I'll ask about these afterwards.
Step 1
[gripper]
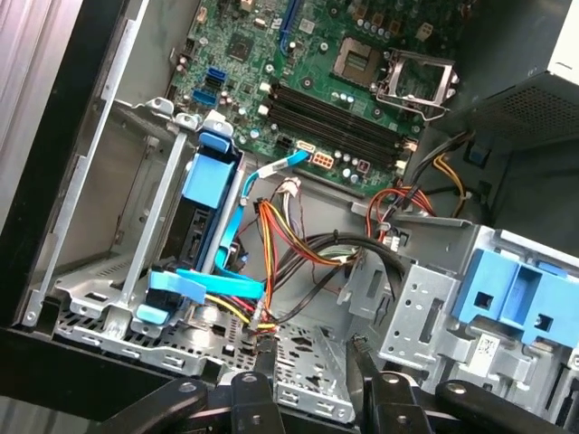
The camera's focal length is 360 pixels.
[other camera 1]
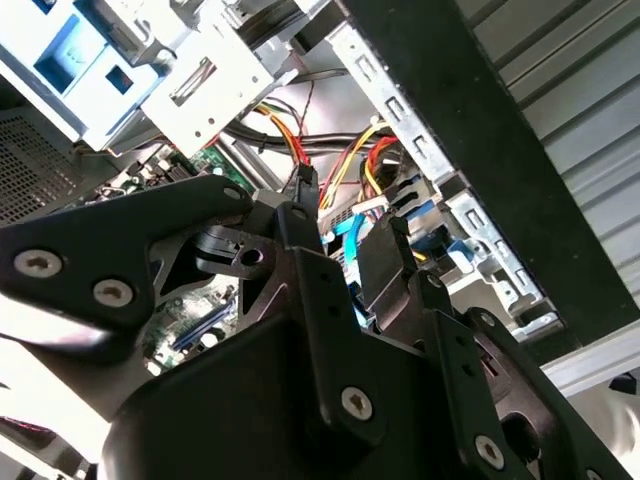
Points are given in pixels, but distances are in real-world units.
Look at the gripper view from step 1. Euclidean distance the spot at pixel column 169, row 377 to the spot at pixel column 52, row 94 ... 16 centimetres
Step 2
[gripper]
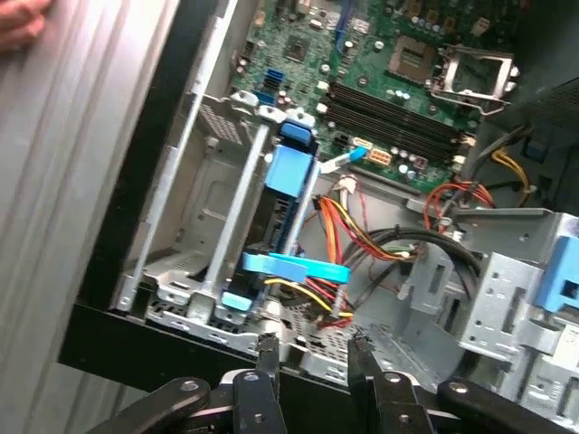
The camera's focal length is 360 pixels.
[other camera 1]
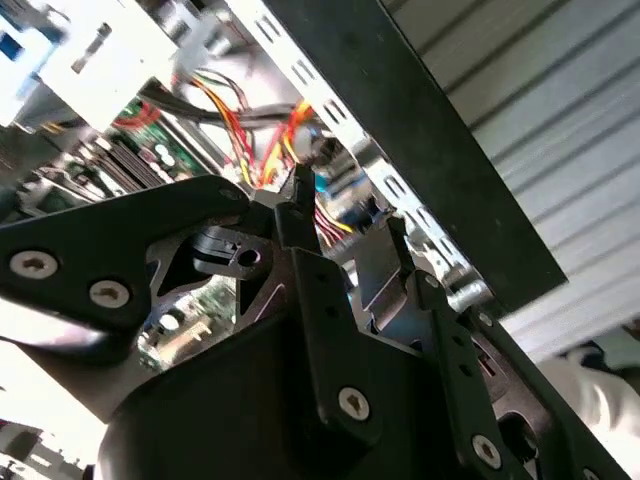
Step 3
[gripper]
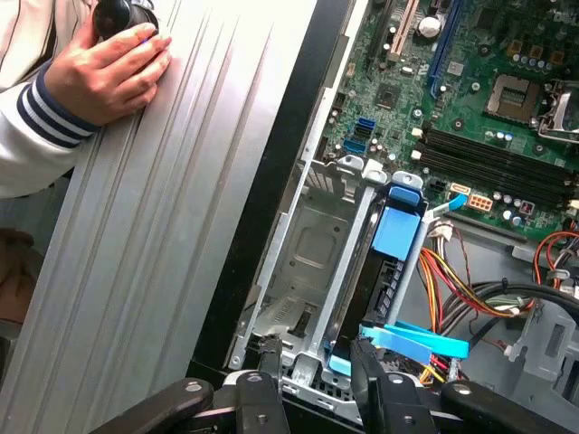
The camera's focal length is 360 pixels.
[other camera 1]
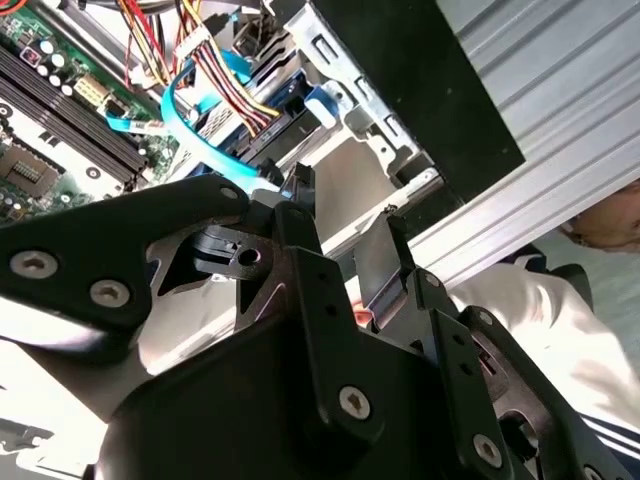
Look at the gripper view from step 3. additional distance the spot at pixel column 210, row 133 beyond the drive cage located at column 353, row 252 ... 18 centimetres
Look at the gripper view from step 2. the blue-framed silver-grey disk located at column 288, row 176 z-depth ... 21 centimetres
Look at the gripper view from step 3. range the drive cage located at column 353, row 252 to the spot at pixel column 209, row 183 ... 23 centimetres
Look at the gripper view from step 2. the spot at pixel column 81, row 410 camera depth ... 37 centimetres
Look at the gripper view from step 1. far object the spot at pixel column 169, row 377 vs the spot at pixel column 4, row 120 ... the spot at pixel column 4, row 120
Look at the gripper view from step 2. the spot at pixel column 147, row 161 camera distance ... 19 centimetres
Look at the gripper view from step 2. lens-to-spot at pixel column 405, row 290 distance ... 32 centimetres
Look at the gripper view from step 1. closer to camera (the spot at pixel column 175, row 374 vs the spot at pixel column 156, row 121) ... the spot at pixel column 175, row 374
